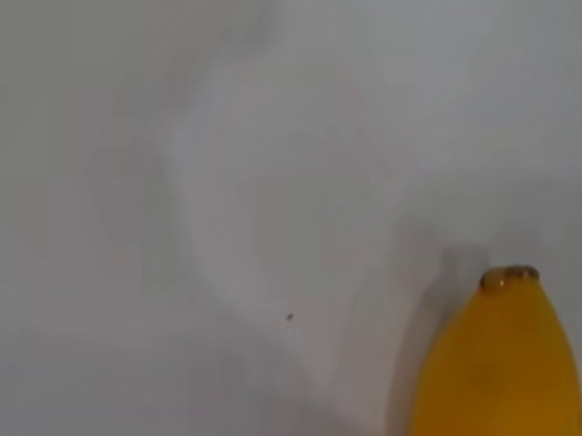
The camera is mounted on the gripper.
I want to know how far the point at (321,55) is from the camera.

21.6 cm

How far does the point at (265,61) lie from the point of view of this shot?

20.8 cm

distance camera the point at (286,202)

20.7 cm

Estimate depth: the point at (58,394).

17.6 cm

How far does the camera sit from the point at (379,228)?

21.9 cm

Using depth, how far is the point at (265,61) from the point at (321,55)?

1.6 cm

How far is the point at (286,202) located from the point at (379,228)?

2.7 cm

